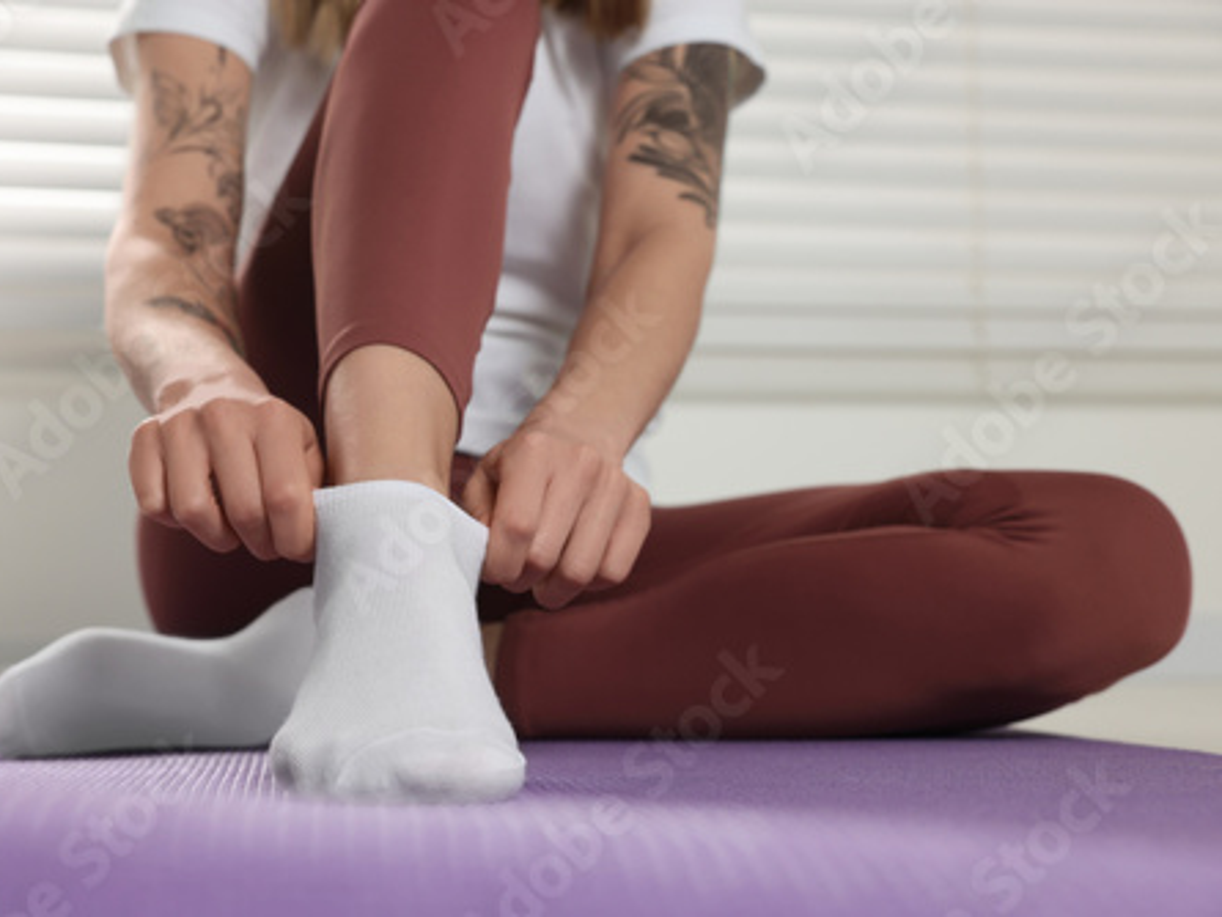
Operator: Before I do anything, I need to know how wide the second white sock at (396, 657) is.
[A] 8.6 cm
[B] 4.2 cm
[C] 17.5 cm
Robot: [A] 8.6 cm
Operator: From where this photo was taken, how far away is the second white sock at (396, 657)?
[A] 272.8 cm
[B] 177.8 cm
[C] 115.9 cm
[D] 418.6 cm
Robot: [C] 115.9 cm
